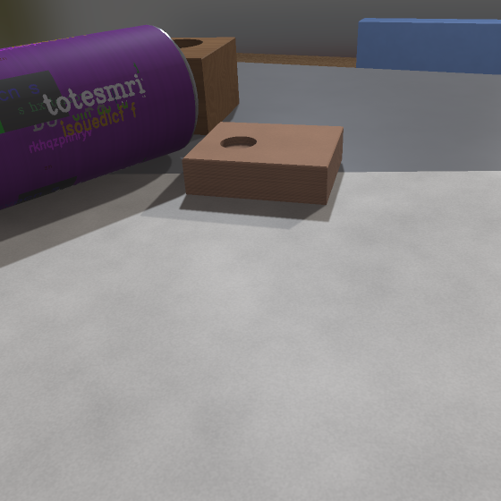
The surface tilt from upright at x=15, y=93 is 39 deg.
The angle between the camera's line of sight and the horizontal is 31 deg.
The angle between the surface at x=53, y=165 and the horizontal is 69 deg.
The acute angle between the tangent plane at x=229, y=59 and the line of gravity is 0 deg.
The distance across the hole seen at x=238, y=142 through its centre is 2 centimetres.
